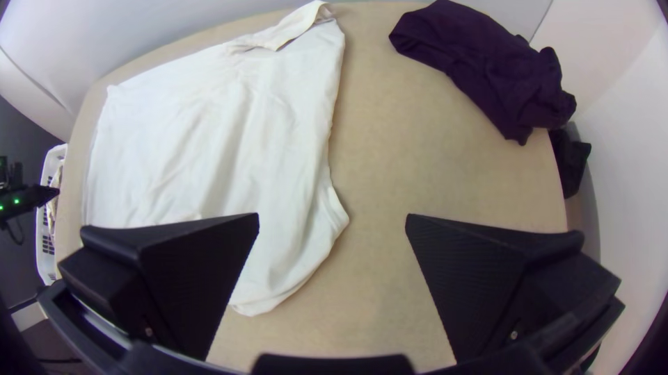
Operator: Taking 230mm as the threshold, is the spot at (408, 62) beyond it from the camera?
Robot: yep
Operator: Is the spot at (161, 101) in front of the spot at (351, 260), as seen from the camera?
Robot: nope
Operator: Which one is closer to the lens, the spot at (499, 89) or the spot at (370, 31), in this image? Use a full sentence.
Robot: Between the spot at (499, 89) and the spot at (370, 31), the lens is nearest to the spot at (499, 89).
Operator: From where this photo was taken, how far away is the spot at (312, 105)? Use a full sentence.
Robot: The spot at (312, 105) has a depth from the camera of 303mm.
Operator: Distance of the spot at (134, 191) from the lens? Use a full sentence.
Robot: From where the picture was taken, the spot at (134, 191) is about 300mm away.
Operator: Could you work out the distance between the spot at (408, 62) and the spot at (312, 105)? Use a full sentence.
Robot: The distance from the spot at (408, 62) to the spot at (312, 105) is 161mm.
